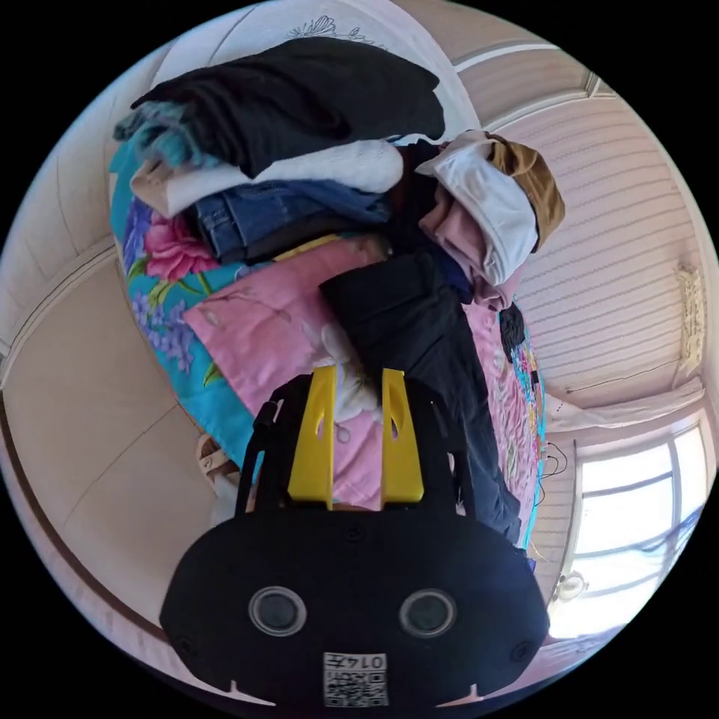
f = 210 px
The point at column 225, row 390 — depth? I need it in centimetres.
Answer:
roughly 20.8 cm
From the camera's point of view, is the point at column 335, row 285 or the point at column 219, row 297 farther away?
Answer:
the point at column 335, row 285
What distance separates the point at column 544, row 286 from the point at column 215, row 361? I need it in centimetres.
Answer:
roughly 239.9 cm
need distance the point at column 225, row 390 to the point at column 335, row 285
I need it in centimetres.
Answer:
roughly 17.5 cm
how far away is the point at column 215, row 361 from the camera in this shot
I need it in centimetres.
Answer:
roughly 18.7 cm
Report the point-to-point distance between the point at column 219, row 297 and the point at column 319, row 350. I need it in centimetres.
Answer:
roughly 12.6 cm
